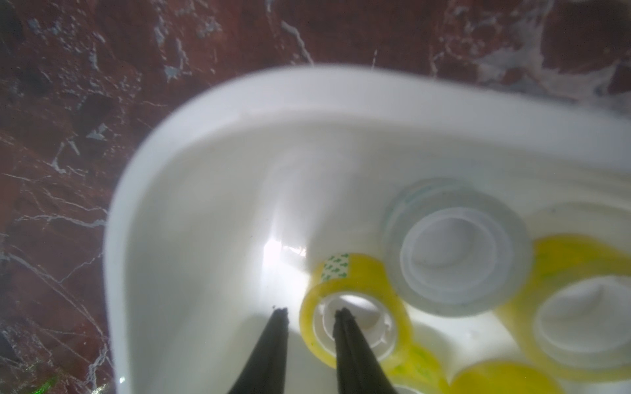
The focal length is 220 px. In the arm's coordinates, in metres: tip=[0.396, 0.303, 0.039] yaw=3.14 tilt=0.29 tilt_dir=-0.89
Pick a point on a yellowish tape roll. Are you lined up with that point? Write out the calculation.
Yellowish tape roll: pixel (349, 283)
Where the gripper would land: (312, 315)
Offset right in the picture ≈ 0.015 m
Offset up in the picture ≈ 0.016 m
Picture right, in the arm's axes = (cos(yaw), sin(yaw)) = (cos(3.14), sin(3.14)) = (-1.000, 0.002)
Picture up, in the arm's axes = (-sin(yaw), cos(yaw)) = (-0.002, -1.000)
Move = offset right * picture right + offset up * picture up = 0.015 * (-1.000, 0.002) + 0.016 * (-0.002, -1.000) = (-0.015, -0.016) m
New position = tip + move = (0.396, 0.303) + (-0.015, -0.016) = (0.381, 0.287) m
Distance to move = sqrt((-0.015)^2 + (-0.016)^2) = 0.022 m
Lined up (within 0.02 m)? 0.022 >= 0.02, so no
